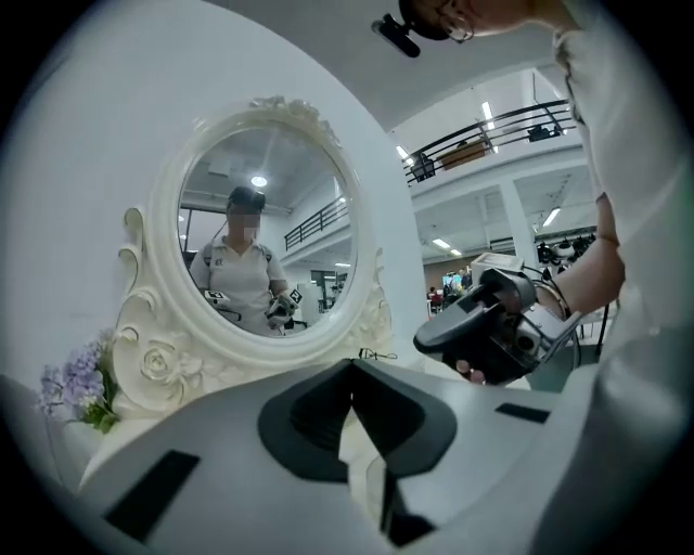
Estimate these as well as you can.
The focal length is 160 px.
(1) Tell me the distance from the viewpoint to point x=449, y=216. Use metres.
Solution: ~2.949 metres
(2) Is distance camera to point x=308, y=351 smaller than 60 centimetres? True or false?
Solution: true
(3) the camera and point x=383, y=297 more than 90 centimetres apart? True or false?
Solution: false
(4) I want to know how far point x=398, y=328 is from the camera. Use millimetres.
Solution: ~579 millimetres
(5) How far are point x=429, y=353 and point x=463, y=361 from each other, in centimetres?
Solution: ~4.1 centimetres
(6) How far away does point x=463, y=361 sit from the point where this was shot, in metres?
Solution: ~0.146 metres
